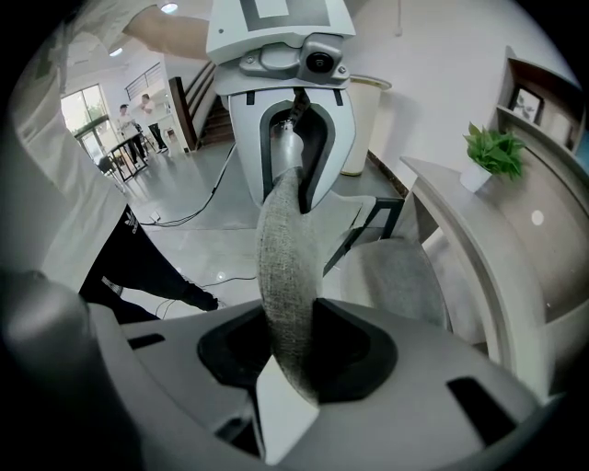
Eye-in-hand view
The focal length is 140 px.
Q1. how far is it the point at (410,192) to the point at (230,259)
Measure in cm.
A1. 117

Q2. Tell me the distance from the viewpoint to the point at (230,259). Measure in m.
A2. 1.01

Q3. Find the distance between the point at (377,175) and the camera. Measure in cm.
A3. 113

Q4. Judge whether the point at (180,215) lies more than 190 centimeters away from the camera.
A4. no

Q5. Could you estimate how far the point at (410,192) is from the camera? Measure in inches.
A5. 16

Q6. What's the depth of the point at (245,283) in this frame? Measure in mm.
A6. 907

